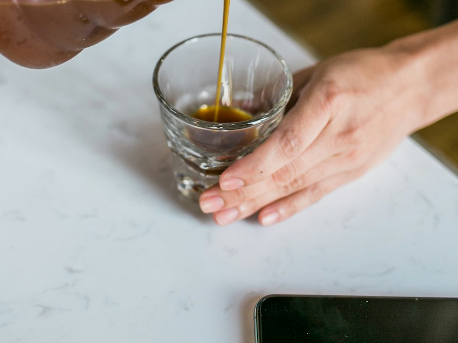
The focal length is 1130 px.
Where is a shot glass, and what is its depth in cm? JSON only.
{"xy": [197, 91], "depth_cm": 67.6}
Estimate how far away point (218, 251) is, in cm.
61.4
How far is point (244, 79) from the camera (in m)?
0.677
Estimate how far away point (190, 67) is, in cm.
66.7
